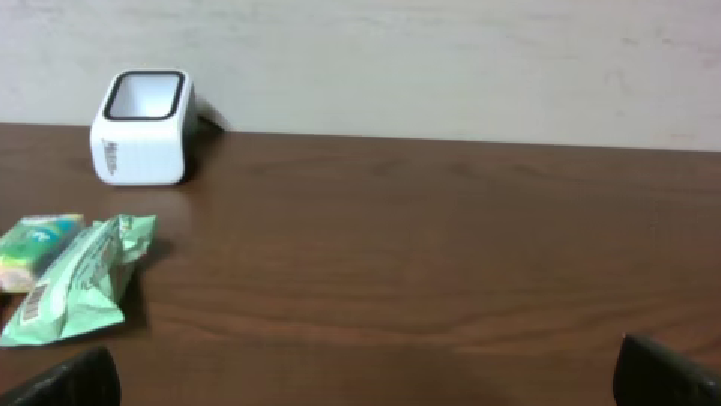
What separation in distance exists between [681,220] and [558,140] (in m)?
0.187

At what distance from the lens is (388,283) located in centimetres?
37.1

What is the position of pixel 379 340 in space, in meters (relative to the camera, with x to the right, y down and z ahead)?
(0.012, 0.091, 0.322)

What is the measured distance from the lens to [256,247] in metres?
0.408

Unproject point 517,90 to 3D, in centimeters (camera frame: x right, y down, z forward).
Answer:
(18.7, -13.3, 58.3)

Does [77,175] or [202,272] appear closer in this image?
[202,272]

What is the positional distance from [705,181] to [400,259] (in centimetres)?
37.9

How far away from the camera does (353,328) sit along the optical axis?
1.085 ft

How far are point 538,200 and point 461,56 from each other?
0.193 meters

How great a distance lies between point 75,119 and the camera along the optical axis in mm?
621

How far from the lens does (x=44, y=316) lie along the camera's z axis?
296mm

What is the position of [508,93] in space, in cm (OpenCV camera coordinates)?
(17.7, -13.0, 58.5)

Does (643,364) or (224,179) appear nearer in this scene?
(643,364)

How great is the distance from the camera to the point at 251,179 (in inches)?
20.14

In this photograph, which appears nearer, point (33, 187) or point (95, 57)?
point (33, 187)

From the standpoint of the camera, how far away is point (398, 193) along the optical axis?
49.3 centimetres

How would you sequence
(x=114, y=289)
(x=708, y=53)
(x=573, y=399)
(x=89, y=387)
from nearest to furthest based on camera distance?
(x=89, y=387)
(x=573, y=399)
(x=114, y=289)
(x=708, y=53)

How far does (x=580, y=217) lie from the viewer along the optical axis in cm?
46.1

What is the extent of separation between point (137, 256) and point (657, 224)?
454 mm

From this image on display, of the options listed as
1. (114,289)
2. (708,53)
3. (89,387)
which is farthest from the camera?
(708,53)

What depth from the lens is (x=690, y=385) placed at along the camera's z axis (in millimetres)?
76

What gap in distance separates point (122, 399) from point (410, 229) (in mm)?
258
